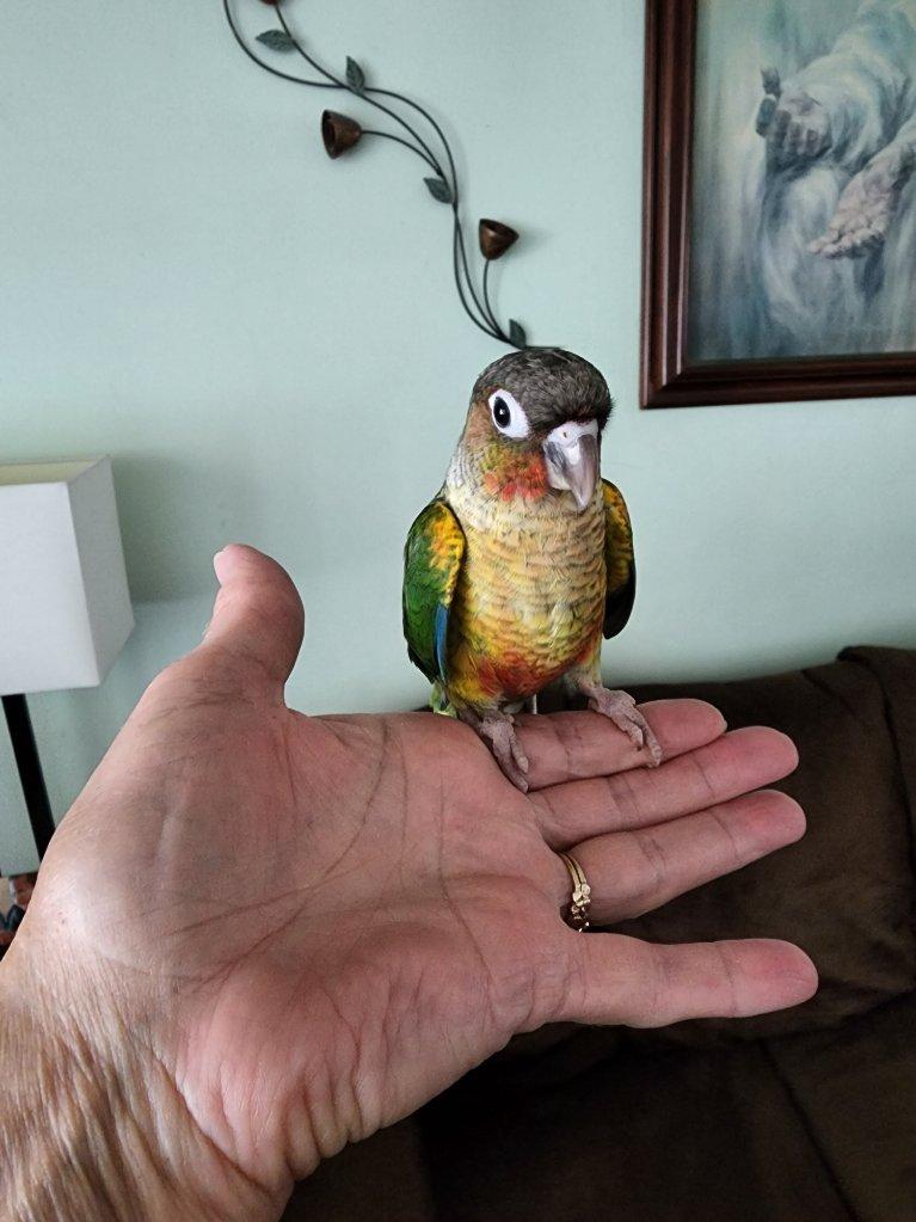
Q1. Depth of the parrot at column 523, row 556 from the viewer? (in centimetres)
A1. 27.1 cm

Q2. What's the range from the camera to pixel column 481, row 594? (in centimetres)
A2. 28.2 cm

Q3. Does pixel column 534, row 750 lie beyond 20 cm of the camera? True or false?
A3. true

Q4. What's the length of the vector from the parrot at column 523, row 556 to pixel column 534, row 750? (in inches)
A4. 2.9 in

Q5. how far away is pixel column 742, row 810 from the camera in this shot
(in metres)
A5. 0.307 m

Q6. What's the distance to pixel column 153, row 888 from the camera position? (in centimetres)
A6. 22.0 cm

